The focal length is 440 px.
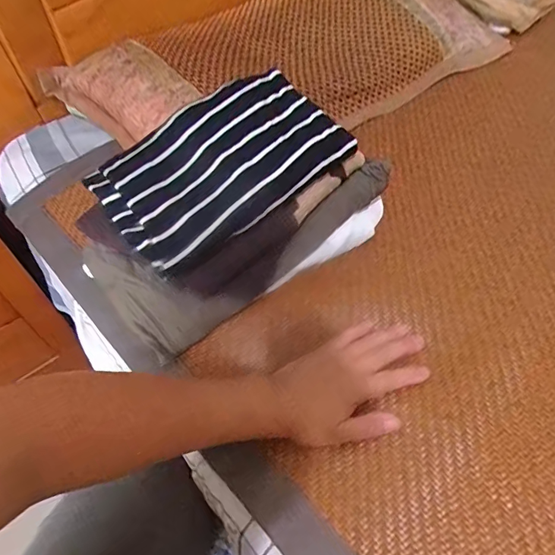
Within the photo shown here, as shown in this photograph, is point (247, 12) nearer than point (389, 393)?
No

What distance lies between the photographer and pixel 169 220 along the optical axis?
41.3 cm

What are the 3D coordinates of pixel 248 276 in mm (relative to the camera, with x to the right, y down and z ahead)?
(-31, -1, 473)

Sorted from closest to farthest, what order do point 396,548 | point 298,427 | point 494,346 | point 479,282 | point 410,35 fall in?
point 396,548, point 298,427, point 494,346, point 479,282, point 410,35

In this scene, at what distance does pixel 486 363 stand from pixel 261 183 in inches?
11.16

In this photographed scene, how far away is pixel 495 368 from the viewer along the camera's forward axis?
42.9 cm

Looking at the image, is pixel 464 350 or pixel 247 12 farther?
pixel 247 12

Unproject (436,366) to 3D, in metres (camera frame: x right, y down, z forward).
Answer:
(0.159, 0.089, 0.442)

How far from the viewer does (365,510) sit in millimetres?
370

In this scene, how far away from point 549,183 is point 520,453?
1.274ft

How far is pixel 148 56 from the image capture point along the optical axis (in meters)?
0.63

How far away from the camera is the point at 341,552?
353mm

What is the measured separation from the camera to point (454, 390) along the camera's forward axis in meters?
0.42

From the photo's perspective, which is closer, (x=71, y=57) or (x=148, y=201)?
(x=148, y=201)

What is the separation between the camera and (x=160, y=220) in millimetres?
412

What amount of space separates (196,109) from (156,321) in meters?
0.23

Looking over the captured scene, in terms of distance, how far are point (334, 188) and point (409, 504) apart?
0.32 meters

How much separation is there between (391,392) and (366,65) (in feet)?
1.73

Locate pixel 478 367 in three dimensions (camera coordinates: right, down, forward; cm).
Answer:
(19.7, 8.8, 43.3)

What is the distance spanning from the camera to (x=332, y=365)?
43.4 centimetres

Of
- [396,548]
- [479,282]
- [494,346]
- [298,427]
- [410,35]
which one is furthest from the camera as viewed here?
[410,35]

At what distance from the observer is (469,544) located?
34.9 centimetres

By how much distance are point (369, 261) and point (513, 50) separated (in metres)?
0.57
